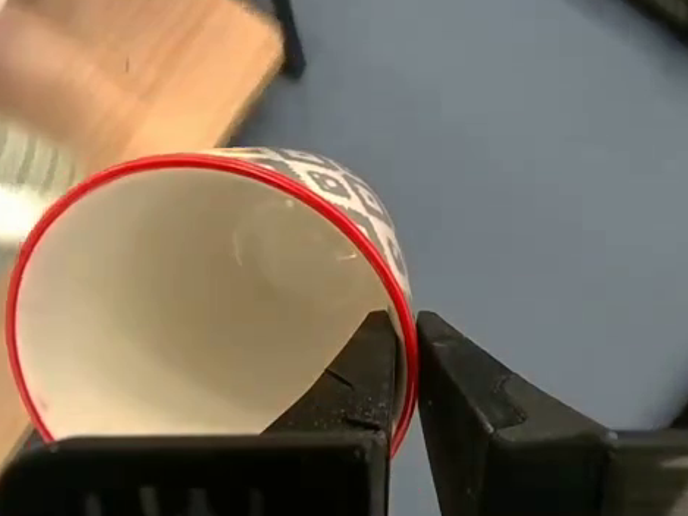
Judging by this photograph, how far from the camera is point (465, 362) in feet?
0.258

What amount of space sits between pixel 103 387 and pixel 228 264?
46mm

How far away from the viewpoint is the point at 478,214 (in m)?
0.296

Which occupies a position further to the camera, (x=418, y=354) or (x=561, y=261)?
(x=561, y=261)

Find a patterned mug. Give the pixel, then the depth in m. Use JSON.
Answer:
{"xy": [197, 290], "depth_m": 0.141}

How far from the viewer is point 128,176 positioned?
104mm

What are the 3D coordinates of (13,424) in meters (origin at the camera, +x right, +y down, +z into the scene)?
(-0.202, 0.102, 0.302)

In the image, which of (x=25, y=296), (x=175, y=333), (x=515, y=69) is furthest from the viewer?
(x=515, y=69)

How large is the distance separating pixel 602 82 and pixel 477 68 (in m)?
0.075

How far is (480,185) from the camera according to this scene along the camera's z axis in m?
0.295

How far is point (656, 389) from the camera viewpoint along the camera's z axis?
283 mm

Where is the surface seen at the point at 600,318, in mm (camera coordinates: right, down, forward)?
(159, 37, 287)

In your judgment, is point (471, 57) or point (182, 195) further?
point (471, 57)

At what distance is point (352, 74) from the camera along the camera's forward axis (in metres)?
0.305

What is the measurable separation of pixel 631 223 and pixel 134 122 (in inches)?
11.90

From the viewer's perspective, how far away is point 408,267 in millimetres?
305

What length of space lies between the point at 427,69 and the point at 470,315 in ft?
0.517

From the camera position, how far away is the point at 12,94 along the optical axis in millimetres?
293
